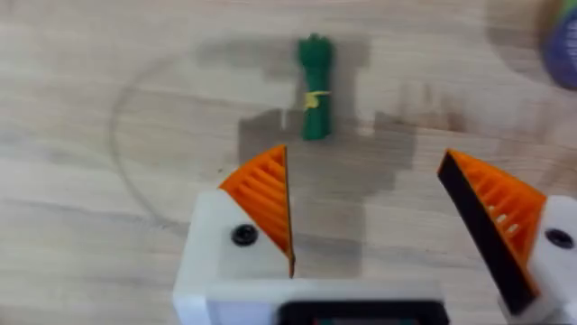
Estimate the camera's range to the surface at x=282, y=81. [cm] The surface at x=282, y=81 sits 34.0 cm from the camera.
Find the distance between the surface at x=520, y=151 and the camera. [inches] Measured from the camera, the surface at x=520, y=151 is 14.0 in away.
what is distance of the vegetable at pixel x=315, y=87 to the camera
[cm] From the lens, the vegetable at pixel x=315, y=87 is about 32.6 cm away.
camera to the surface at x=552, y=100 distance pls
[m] Seen from the camera, the surface at x=552, y=100 lies at a depth of 0.349 m.
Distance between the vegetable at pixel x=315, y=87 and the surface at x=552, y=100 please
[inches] Taking depth into account, the vegetable at pixel x=315, y=87 and the surface at x=552, y=100 are 10.1 in apart.
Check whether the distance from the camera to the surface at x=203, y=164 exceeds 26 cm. yes
